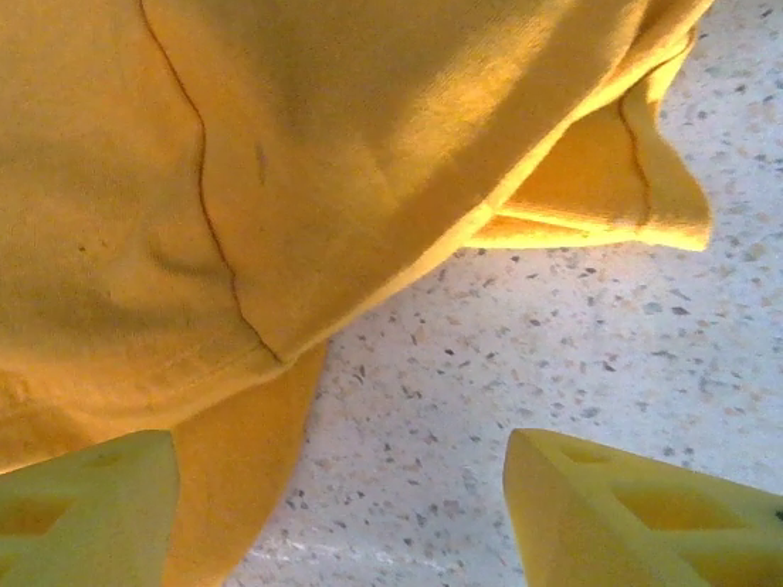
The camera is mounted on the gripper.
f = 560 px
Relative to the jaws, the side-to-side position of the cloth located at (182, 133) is 1.4 inches to the left.
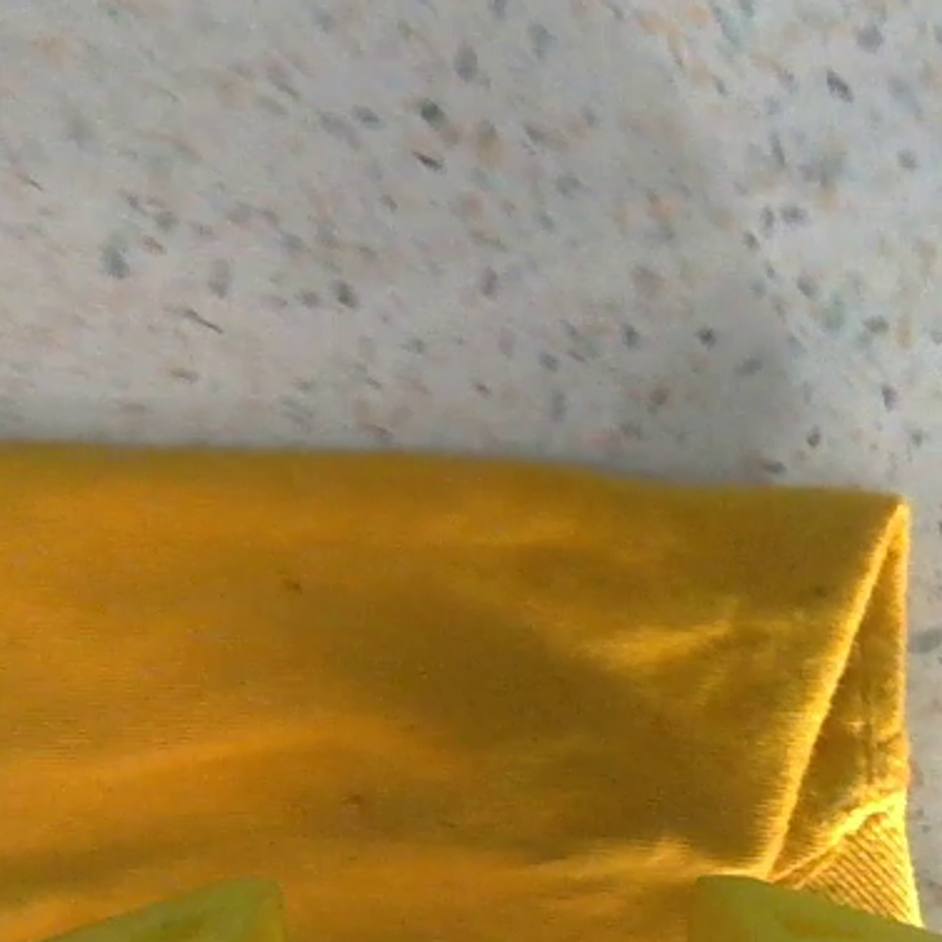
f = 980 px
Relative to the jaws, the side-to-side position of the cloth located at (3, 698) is 2.8 inches to the left.
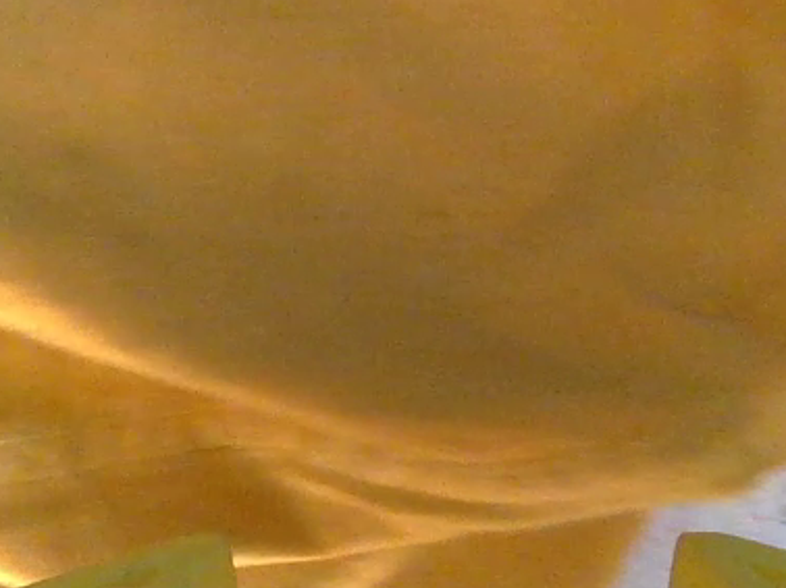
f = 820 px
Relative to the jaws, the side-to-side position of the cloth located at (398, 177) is 0.3 inches to the left.
